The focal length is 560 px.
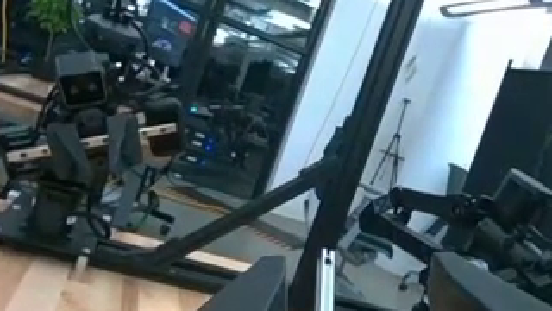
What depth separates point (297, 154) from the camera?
177.51 inches

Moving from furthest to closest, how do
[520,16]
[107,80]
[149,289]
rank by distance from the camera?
[520,16] > [149,289] > [107,80]

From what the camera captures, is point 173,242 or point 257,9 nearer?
point 173,242

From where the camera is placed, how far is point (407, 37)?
0.779m

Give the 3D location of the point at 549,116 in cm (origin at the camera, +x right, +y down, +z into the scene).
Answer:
(132.6, -18.8, 262.9)

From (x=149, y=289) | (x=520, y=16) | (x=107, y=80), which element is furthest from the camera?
(x=520, y=16)

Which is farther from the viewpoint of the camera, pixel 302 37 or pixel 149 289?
pixel 302 37

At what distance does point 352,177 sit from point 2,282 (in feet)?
1.510

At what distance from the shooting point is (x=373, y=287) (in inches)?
155.20

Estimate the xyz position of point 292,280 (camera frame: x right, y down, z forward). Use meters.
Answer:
(0.026, 0.192, 0.848)

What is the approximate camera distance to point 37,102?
6.423ft

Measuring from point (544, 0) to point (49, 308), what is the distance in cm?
397.1

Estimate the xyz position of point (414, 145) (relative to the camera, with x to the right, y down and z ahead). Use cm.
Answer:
(108.7, -7.1, 430.6)

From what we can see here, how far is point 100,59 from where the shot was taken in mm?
610

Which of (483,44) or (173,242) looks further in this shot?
(483,44)

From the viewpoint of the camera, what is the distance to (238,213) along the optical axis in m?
0.792

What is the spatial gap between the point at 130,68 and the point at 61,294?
0.268 meters

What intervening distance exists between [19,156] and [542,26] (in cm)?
443.0

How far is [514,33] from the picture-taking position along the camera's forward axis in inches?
167.01

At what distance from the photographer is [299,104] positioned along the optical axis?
4517 mm

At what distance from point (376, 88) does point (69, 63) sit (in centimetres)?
39.9

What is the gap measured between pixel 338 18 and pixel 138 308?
4134 millimetres

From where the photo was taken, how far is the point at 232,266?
92.8cm
